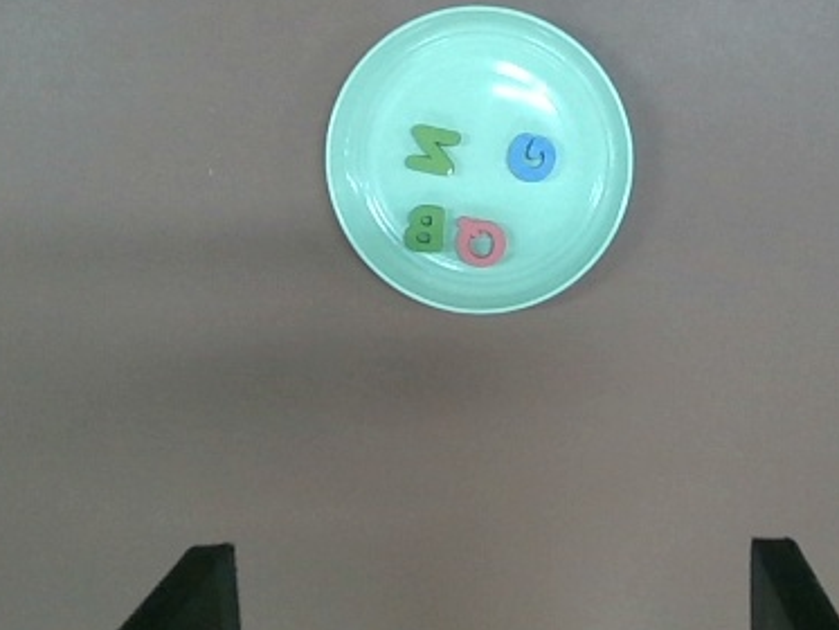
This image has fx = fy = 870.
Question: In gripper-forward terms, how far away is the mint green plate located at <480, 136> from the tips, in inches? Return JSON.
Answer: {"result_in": 16.8}

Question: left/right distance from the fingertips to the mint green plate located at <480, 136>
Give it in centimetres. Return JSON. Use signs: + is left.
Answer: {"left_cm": 3.3}

